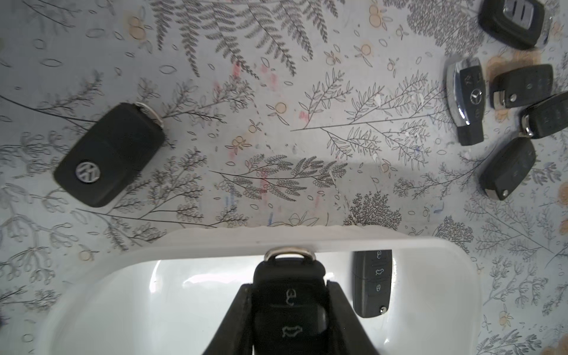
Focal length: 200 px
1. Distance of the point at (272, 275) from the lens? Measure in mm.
around 81 mm
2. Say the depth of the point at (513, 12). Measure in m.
around 0.182 m
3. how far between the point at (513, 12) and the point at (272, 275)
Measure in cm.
around 29.6 cm
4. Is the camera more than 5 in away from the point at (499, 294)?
yes
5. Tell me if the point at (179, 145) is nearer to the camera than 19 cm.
yes
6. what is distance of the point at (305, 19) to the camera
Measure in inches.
around 6.2 in
